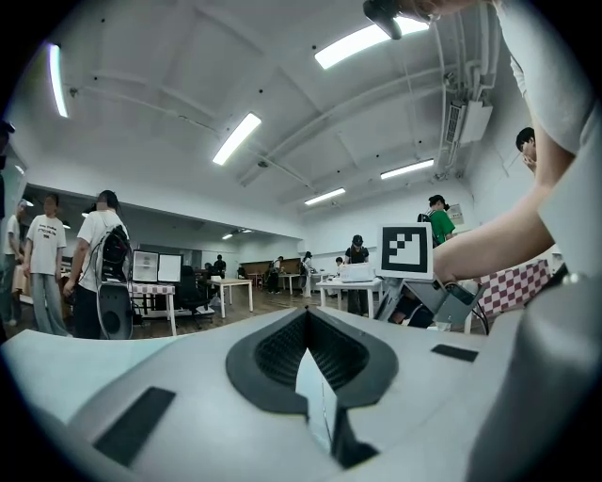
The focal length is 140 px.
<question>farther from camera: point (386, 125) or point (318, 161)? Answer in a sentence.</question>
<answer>Comparing point (386, 125) with point (318, 161), the object at greater depth is point (318, 161).</answer>
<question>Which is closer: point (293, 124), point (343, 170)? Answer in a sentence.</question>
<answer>Between point (293, 124) and point (343, 170), the one that comes first in depth is point (293, 124).</answer>
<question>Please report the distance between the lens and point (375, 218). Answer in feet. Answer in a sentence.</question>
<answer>Relative to the camera, point (375, 218) sits at a depth of 13.1 ft.</answer>
